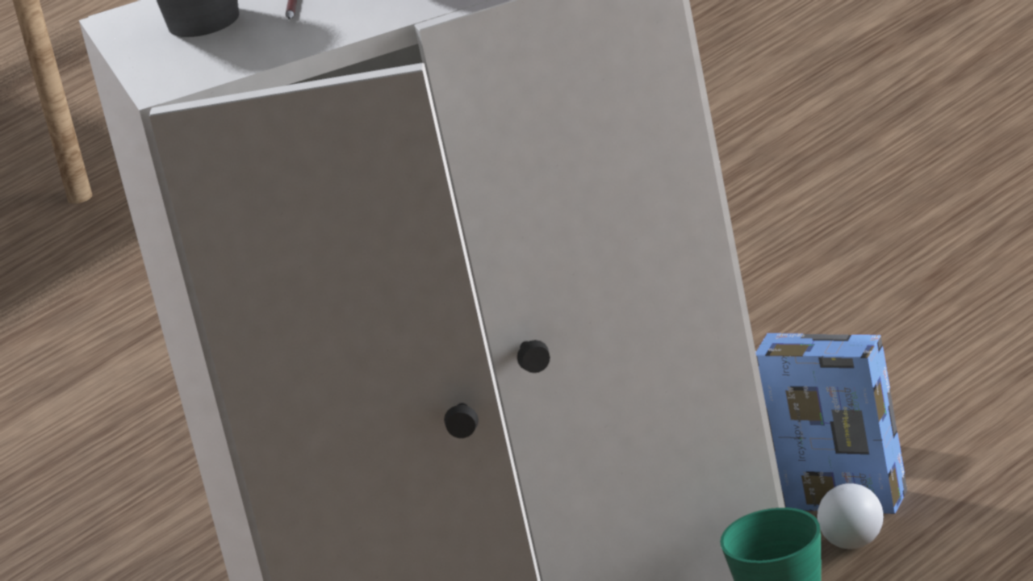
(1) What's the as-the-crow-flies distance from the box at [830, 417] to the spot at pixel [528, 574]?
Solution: 1 foot
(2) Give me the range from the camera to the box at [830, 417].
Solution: 11 feet
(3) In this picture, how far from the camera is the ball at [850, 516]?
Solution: 11 feet
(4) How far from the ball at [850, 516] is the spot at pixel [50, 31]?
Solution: 6 feet
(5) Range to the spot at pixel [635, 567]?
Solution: 11 feet
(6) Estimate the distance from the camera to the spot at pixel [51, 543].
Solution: 12 feet
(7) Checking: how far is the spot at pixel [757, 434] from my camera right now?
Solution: 11 feet
